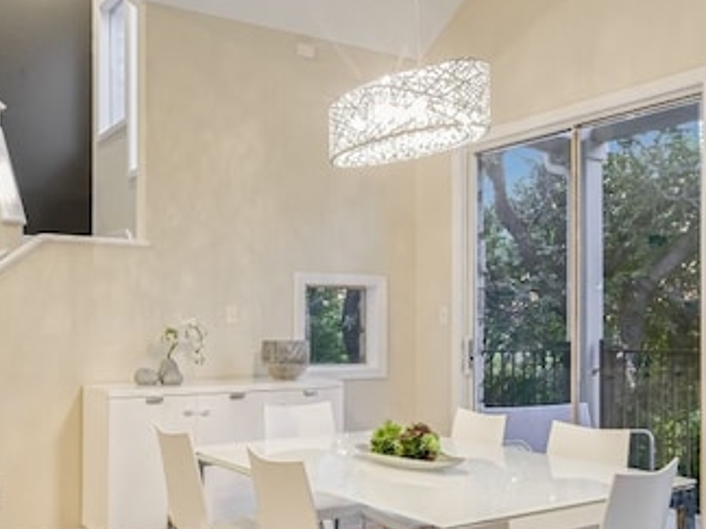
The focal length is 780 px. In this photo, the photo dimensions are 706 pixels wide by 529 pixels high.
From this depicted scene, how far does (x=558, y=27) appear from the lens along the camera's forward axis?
4.61 m

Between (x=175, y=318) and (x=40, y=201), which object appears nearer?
(x=175, y=318)

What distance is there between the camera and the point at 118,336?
461 centimetres

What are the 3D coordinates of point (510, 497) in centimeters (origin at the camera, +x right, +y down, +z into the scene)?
(47, 69, 224)

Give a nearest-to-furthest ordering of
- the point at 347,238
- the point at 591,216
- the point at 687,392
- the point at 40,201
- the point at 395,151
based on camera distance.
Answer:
the point at 395,151 → the point at 687,392 → the point at 591,216 → the point at 347,238 → the point at 40,201

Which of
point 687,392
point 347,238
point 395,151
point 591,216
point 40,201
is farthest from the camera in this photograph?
point 40,201

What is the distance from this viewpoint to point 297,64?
5.36 meters

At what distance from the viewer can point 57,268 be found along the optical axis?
14.7 ft

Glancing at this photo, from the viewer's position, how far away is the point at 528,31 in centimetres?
484

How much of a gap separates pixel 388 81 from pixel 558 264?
7.05 feet

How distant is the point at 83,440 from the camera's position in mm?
4420

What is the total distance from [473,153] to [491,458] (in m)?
2.84

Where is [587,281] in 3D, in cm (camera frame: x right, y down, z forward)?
(137, 10, 448)

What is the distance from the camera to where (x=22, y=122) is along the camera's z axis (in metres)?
7.21

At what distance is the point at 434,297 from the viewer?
18.0ft

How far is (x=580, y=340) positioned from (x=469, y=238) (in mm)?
1173

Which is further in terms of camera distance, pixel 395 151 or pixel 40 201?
pixel 40 201

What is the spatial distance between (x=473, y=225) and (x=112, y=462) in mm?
2742

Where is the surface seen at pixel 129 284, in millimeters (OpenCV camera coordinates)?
(-1295, 124, 4680)

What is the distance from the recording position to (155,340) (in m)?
4.72

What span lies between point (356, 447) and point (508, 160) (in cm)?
263

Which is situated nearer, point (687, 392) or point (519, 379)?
point (687, 392)

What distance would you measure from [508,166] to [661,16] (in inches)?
55.7
